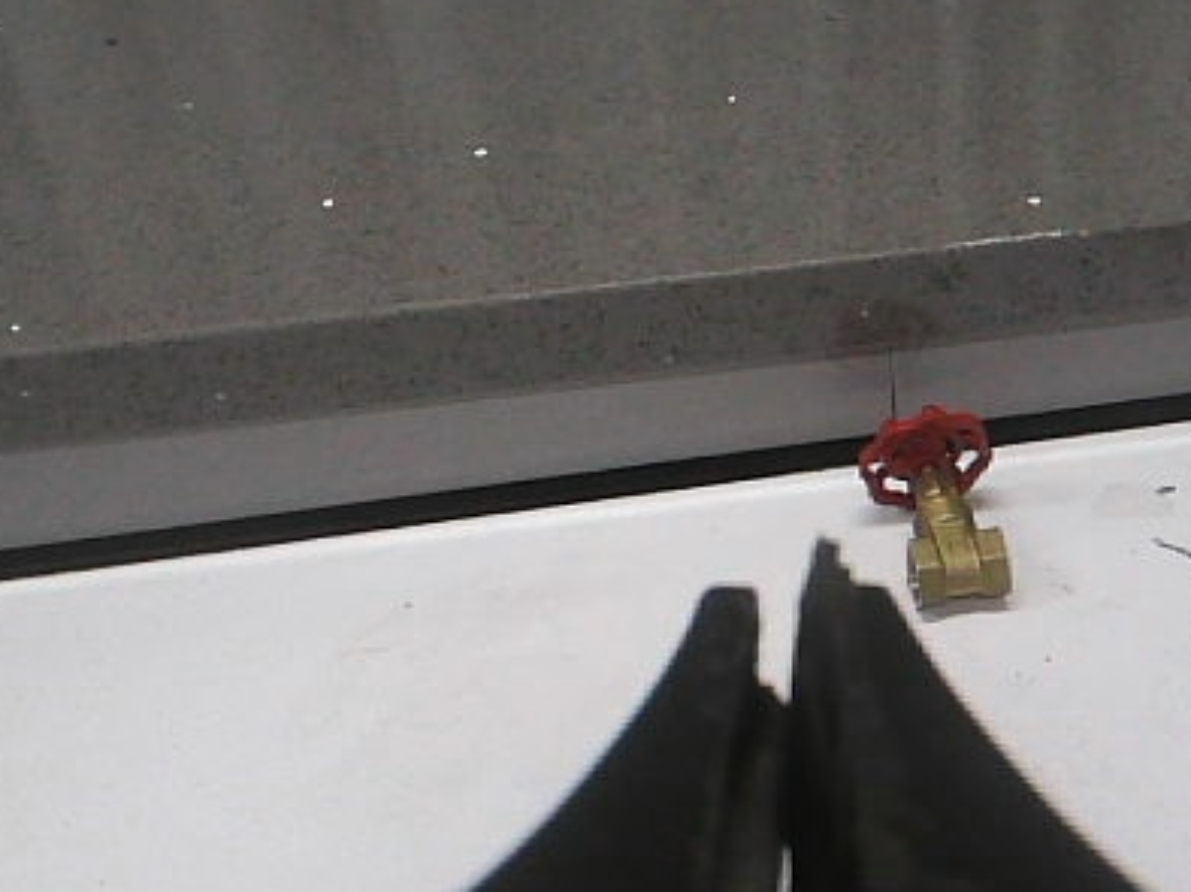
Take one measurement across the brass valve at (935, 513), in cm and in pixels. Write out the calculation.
Real span ≈ 7.2 cm
Edge pixels: (917, 414), (951, 599)
Span in pixels = √((951 - 917)² + (599 - 414)²) = 188 px
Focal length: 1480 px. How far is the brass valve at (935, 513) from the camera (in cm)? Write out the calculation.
Distance = focal length · real span / span in pixels = 1480 · 7.2 / 188 = 56.7 cm
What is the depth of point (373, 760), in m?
0.48
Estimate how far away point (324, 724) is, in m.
0.50
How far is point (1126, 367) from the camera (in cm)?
61.7
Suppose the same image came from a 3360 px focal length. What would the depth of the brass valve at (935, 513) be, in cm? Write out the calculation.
Distance = focal length · real span / span in pixels = 3360 · 7.2 / 188 = 128.7 cm
